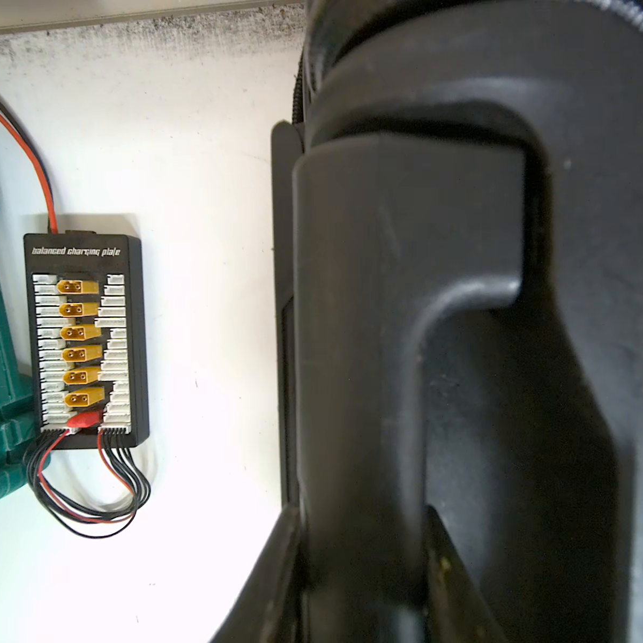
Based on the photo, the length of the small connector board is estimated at 0.139 metres.
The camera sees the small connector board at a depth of 0.243 metres.
